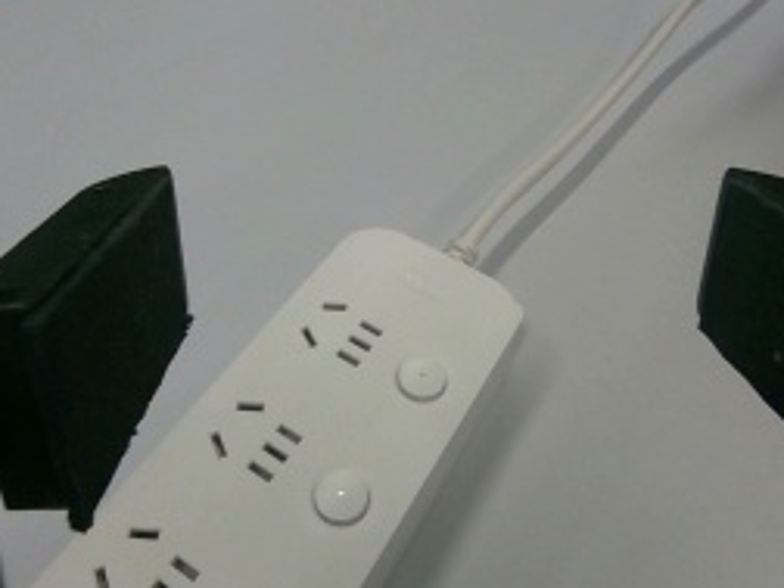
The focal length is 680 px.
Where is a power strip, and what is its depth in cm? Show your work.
Position in the image: (266, 514)
Opposite edges: (206, 396), (391, 563)
Apparent size = sqrt((391 - 206)^2 + (563 - 396)^2) = 249 px
Actual size: about 6.9 cm
Distance from the camera = focal length * actual size / apparent size = 680 * 6.9 / 249 = 18.8 cm
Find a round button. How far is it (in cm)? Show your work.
Position in the image: (343, 496)
Opposite edges: (315, 497), (368, 497)
Apparent size = 368 - 315 = 53 px
Actual size: about 1.4 cm
Distance from the camera = focal length * actual size / apparent size = 680 * 1.4 / 53 = 18.0 cm
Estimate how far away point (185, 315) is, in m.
0.101
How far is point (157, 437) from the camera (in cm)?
21.8
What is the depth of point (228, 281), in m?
0.262
